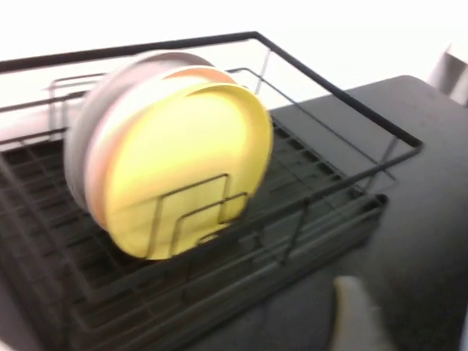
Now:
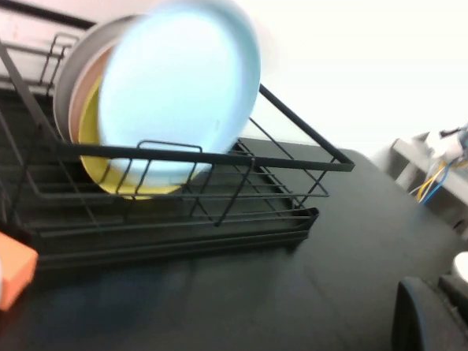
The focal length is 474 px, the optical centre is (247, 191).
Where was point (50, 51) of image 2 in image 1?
[52, 98]
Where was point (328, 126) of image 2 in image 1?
[372, 61]
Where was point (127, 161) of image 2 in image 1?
[169, 237]
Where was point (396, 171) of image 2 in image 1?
[453, 77]
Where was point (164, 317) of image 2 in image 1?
out of view
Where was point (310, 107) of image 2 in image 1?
[349, 49]
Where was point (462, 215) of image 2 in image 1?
out of view
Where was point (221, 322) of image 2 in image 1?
out of view
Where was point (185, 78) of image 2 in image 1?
[211, 122]
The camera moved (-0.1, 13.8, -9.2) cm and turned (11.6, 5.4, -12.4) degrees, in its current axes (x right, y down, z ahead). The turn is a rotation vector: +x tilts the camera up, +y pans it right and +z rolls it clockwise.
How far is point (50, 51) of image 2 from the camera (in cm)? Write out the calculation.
Match in image 1: (52, 98)
Lens distortion: small
With the camera's turn undone = (52, 98) rotated by (-11.6, -5.4, 12.4) degrees = (19, 148)
Shift in y = 148 − 51 = 97 px
Pixels from centre = 148 − 191 = -43 px
Depth = (focal length × move down − pixels from centre × move ahead) ÷ shift = (474 × 13.8 − (-43) × (-9.2)) ÷ 97 = (6541.2 − 395.6) ÷ 97 = 6145.6 ÷ 97 = 63.4 cm
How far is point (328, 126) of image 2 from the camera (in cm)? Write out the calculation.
Match in image 1: (372, 61)
Lens distortion: small
With the camera's turn undone = (372, 61) rotated by (-11.6, -5.4, 12.4) degrees = (336, 184)
Shift in y = 184 − 126 = 58 px
Pixels from centre = 184 − 191 = -7 px
Depth = (focal length × move down − pixels from centre × move ahead) ÷ shift = (474 × 13.8 − (-7) × (-9.2)) ÷ 58 = (6541.2 − 64.4) ÷ 58 = 6476.8 ÷ 58 = 111.7 cm
